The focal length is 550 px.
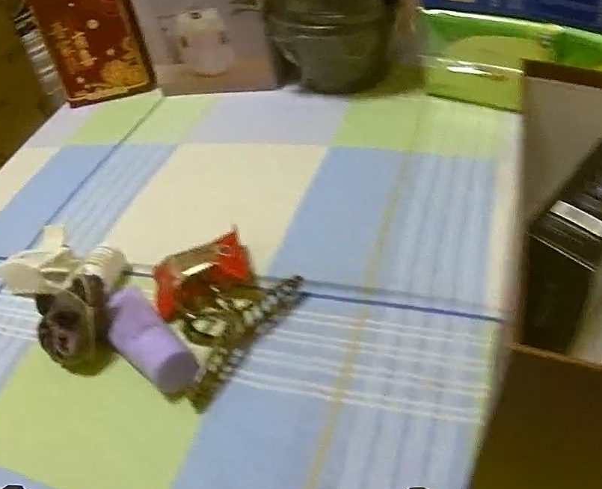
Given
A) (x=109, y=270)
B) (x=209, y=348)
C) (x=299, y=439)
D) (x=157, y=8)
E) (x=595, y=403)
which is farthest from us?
(x=157, y=8)

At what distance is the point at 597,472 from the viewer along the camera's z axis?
0.602ft

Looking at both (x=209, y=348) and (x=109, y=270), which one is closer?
(x=209, y=348)

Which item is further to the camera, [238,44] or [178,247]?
[238,44]

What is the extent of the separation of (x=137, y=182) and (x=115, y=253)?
0.381ft

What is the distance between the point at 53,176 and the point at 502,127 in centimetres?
42.7

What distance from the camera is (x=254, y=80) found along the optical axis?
22.59 inches

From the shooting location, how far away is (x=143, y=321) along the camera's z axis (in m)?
0.322

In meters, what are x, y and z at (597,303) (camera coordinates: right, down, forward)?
(0.164, 0.024, 0.276)

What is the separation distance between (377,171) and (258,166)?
0.327ft

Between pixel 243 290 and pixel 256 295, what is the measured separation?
0.012m

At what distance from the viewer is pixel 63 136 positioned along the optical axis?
0.574 meters

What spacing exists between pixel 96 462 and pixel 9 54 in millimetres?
1270

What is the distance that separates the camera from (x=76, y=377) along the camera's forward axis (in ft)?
1.056

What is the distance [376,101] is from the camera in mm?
537

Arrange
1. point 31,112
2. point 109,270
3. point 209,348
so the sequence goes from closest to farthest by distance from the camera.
point 209,348, point 109,270, point 31,112

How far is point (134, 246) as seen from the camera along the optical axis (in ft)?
1.355

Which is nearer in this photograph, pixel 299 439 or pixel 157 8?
pixel 299 439

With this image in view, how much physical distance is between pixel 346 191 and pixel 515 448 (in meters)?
0.267

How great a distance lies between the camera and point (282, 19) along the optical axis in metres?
0.507

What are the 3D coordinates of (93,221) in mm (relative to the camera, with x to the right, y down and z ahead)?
(-172, -23, 446)

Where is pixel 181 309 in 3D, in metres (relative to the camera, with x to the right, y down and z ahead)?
(-0.076, 0.041, 0.349)

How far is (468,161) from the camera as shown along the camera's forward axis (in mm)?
447
